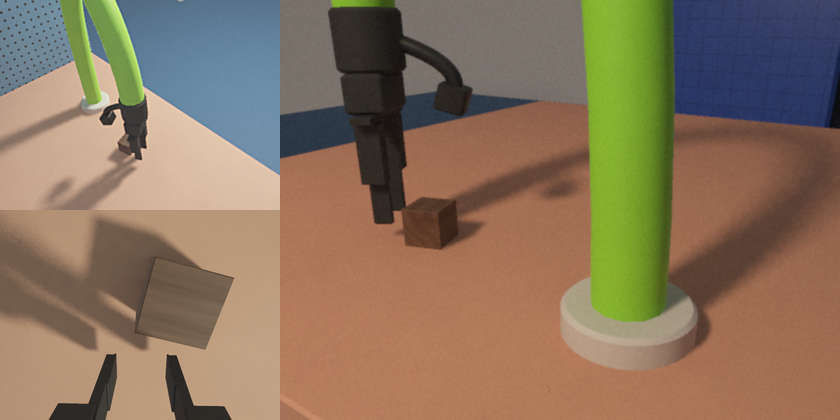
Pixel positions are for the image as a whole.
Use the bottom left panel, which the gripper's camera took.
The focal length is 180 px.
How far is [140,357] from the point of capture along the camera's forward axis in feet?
0.430

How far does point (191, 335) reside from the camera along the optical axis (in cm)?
8.7

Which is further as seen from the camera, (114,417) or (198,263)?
(114,417)

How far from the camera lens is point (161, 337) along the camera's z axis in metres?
0.087

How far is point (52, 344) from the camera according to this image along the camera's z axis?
5.03 inches

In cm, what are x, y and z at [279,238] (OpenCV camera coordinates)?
(8.2, -4.5, 10.8)

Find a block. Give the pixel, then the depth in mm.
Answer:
(180, 302), 82 mm

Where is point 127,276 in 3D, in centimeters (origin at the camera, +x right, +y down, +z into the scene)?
(-0.8, -2.4, 11.4)

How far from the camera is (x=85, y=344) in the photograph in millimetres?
128

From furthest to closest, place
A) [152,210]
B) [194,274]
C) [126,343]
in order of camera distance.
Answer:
[126,343], [152,210], [194,274]

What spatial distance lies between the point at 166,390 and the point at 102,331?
6.7 cm

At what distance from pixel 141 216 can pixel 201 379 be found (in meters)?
0.118

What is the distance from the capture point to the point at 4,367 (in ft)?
0.437

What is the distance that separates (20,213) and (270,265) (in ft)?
0.498

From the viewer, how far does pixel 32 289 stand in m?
0.116

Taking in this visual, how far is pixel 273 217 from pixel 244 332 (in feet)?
0.235

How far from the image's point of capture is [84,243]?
10.8cm

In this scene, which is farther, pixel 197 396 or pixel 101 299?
pixel 197 396
